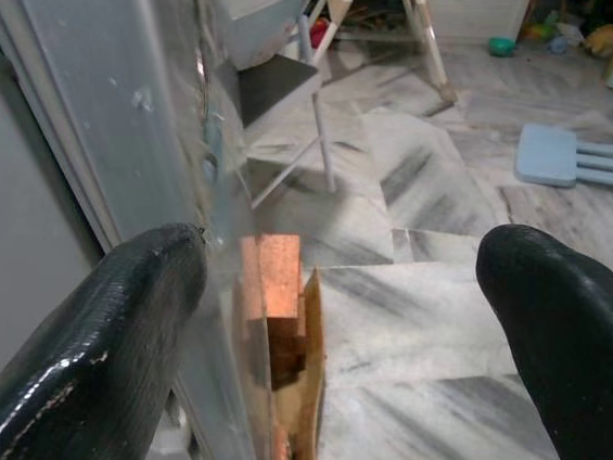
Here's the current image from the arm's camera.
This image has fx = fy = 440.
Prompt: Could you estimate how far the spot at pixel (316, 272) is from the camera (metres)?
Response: 1.03m

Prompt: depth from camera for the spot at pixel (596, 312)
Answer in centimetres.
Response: 7cm

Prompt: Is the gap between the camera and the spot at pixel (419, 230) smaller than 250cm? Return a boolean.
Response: true

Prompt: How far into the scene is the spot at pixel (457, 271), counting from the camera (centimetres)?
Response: 110cm

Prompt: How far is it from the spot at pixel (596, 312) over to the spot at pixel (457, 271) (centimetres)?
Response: 109cm

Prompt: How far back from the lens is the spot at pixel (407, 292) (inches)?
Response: 41in

